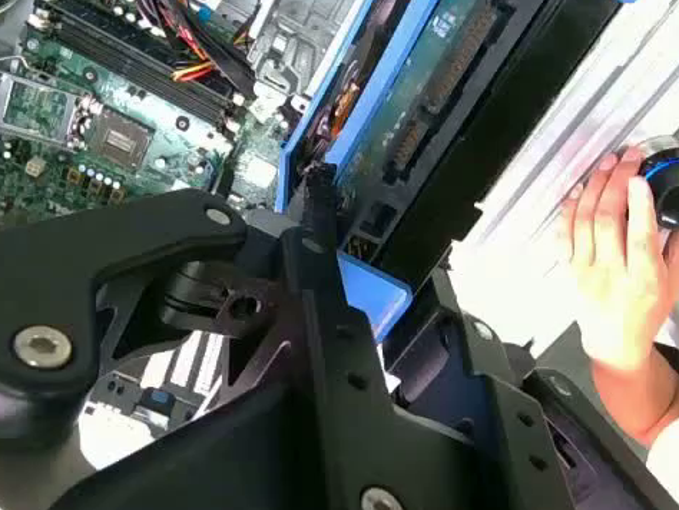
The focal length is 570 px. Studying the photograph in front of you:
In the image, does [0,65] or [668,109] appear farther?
[668,109]

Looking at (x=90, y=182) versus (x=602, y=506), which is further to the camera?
(x=90, y=182)

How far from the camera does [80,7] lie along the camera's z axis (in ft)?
1.288

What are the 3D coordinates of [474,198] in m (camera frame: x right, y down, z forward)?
(0.029, -0.012, 0.124)

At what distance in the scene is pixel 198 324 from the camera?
0.359ft

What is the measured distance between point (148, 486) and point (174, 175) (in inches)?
16.99

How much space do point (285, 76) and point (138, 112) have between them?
120 millimetres

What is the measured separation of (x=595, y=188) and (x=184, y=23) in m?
0.344

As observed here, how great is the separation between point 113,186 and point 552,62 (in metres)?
0.418

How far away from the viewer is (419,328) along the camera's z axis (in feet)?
0.436

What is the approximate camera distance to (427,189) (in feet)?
0.407

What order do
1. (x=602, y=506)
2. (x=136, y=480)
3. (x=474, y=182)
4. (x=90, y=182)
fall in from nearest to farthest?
(x=136, y=480), (x=602, y=506), (x=474, y=182), (x=90, y=182)

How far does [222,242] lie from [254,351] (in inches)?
0.87

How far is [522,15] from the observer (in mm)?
106

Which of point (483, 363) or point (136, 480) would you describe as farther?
point (483, 363)

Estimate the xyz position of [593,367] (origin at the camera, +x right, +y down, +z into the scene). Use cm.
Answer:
(25.8, 11.5, 57.9)

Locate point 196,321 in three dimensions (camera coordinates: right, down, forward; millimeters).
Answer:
(-28, 13, 109)

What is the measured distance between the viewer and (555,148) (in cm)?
47.6

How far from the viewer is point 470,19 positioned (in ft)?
0.356

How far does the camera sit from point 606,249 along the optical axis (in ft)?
1.546

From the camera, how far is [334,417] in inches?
2.87

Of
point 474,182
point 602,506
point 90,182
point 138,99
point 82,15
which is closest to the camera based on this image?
point 602,506
